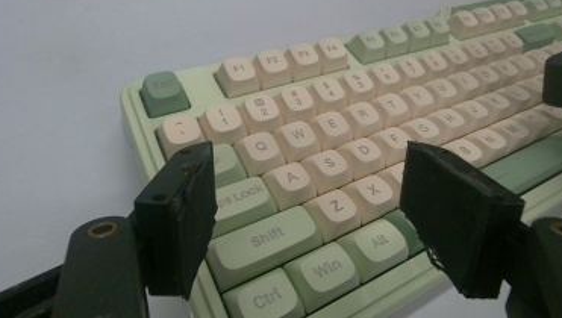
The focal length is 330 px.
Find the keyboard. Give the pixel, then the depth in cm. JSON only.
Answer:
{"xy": [377, 153], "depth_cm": 14.7}

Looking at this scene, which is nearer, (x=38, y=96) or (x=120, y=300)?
(x=120, y=300)

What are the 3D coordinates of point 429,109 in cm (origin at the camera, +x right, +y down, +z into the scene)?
(7.9, -2.6, 17.6)

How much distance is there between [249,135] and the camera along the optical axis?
143mm

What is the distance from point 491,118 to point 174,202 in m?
0.178

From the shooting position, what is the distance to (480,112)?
0.576 ft

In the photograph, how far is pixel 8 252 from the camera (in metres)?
0.131

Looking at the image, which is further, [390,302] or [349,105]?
[349,105]

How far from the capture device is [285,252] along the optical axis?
115mm

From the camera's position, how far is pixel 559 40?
0.246 m

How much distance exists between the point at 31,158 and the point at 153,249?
13.5cm

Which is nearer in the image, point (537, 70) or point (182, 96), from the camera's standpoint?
point (182, 96)

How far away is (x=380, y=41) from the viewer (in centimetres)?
19.6

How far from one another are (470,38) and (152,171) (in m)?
0.226

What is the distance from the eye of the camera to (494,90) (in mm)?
198

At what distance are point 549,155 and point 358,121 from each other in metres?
0.098

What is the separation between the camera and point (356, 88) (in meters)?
0.170

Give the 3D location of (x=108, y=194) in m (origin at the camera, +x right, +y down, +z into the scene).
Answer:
(-0.082, 0.017, 0.153)
